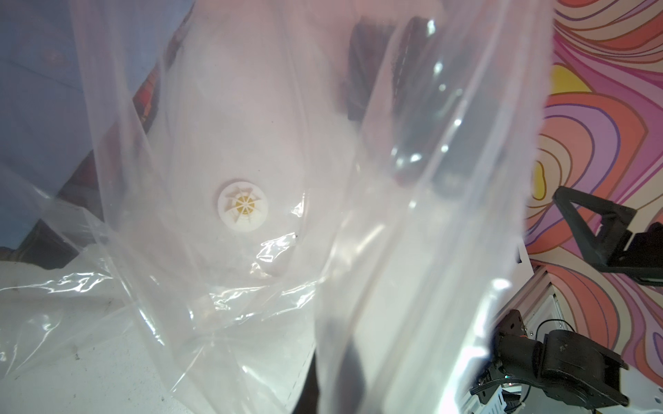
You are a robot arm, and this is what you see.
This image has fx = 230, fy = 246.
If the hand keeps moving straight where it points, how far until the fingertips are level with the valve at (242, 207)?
0.18 m.
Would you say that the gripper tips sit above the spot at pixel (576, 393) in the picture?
Yes.
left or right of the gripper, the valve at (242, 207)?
Left.
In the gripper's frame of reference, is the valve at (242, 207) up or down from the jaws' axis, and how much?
0.04 m down.
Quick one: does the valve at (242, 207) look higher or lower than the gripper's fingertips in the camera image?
Higher.
